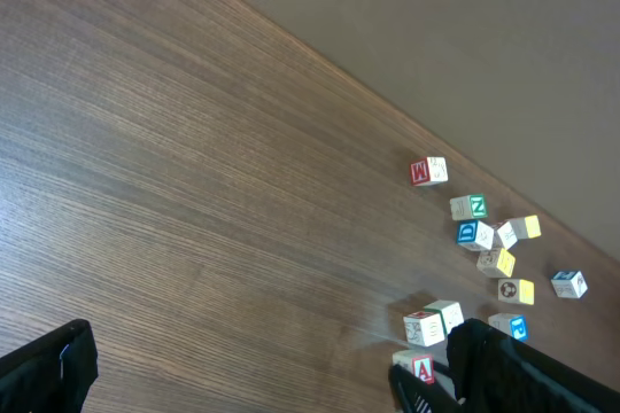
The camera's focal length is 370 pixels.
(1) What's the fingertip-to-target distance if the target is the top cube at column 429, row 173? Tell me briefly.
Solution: Something like 16.0 inches.
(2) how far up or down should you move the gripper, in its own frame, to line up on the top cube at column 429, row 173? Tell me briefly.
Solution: You'd move 3.5 inches down.
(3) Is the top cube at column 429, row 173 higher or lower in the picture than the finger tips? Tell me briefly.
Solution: In the picture, the top cube at column 429, row 173 appears higher than the finger tips.
